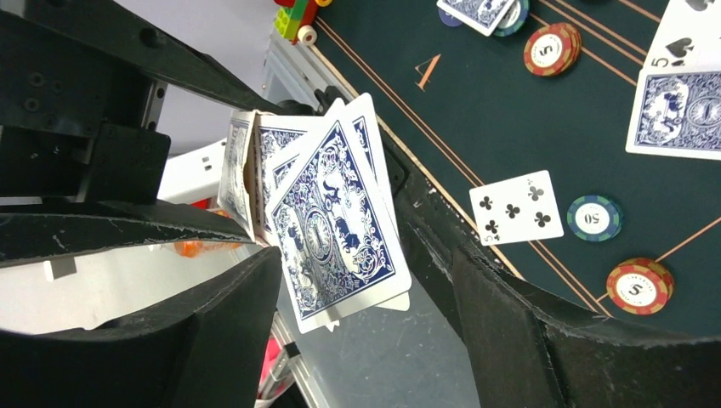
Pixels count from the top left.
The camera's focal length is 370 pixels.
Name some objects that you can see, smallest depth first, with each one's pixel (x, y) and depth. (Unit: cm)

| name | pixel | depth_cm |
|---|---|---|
| white playing card | [360, 110] | 11.6 |
| white playing card | [343, 256] | 12.7 |
| playing card box | [246, 185] | 18.4 |
| white playing card | [685, 29] | 25.5 |
| blue playing card | [677, 112] | 26.5 |
| red poker chip | [636, 286] | 28.5 |
| green poker chip | [591, 218] | 31.0 |
| red poker chip | [549, 48] | 31.0 |
| white playing card | [521, 208] | 36.5 |
| white plastic device | [195, 176] | 41.3 |
| orange plastic object | [192, 249] | 75.1 |

